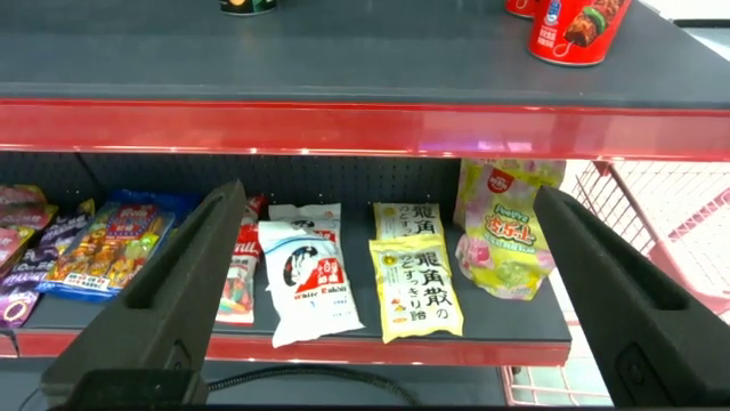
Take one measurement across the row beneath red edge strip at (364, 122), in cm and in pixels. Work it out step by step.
Actual size ≈ 3.7 cm
Edge pixels: (364, 154), (365, 104)
Apparent size = √((365 − 364)² + (154 − 104)²) = 50 px
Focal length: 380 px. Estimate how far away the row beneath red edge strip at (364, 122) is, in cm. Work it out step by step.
Distance = focal length × actual size ÷ apparent size = 380 × 3.7 ÷ 50 = 28.1 cm
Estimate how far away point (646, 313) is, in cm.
7.8
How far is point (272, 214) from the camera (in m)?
0.703
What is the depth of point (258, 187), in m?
0.715
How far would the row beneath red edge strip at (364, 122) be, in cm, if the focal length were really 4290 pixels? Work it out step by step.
Distance = focal length × actual size ÷ apparent size = 4290 × 3.7 ÷ 50 = 317.5 cm
